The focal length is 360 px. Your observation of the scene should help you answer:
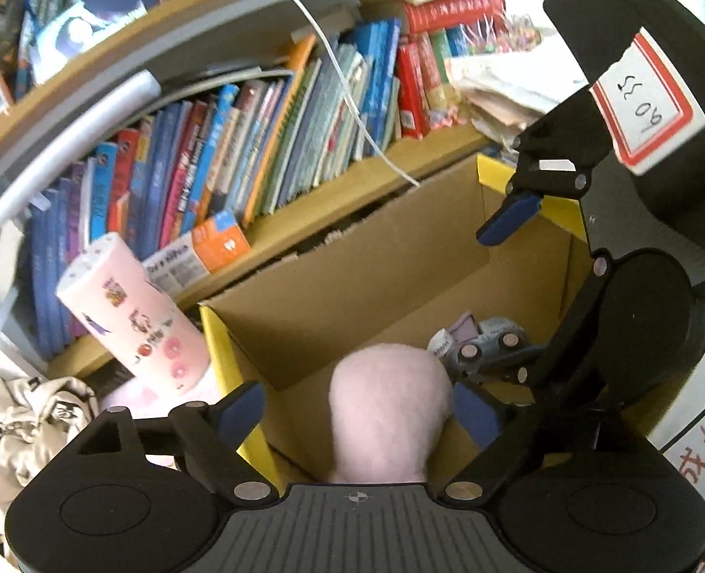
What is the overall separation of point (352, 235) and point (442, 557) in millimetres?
223

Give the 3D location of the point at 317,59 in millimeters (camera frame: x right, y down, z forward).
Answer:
(-44, -277, 377)

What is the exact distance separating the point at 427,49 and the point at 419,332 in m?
0.414

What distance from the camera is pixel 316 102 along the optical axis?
40.4cm

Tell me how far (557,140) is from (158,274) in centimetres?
39.7

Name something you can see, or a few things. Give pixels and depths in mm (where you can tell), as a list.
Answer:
- pink printed cylinder (131,317): 273 mm
- pink plush toy (388,414): 188 mm
- wooden bookshelf (310,215): 424 mm
- cardboard box (359,273): 270 mm
- white cable (347,97)

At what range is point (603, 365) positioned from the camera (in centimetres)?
10.0

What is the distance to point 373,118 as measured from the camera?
1.487 ft

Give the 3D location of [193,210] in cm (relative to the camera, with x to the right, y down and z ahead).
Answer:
(-19.5, -9.3, 40.6)

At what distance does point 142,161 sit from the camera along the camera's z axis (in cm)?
34.9

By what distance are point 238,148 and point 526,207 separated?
1.107 ft

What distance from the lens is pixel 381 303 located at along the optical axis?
296mm

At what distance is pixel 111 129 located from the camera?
1.006 feet

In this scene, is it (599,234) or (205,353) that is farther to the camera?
(205,353)

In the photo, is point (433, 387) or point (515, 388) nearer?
point (433, 387)

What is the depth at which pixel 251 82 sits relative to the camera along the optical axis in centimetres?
36.7

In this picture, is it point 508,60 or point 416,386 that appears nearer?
point 416,386

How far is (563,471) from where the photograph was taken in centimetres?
5.7
